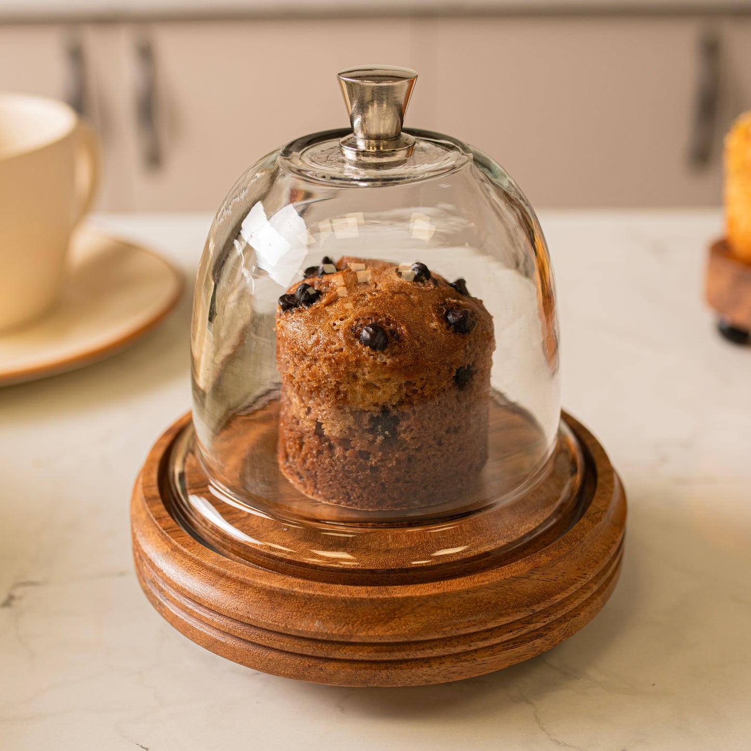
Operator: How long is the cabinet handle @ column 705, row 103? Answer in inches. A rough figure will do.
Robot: 5 inches or so.
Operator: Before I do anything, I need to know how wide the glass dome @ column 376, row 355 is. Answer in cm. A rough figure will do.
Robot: Roughly 11 centimeters.
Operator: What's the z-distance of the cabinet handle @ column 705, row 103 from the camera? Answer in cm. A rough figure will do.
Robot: About 119 centimeters.
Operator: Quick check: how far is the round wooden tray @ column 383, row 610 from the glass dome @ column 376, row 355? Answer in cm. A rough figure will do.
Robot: Around 7 centimeters, point to point.
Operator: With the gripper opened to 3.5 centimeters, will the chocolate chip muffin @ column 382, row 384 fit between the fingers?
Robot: No
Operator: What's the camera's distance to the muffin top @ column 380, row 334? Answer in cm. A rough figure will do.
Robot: Looks like 40 centimeters.
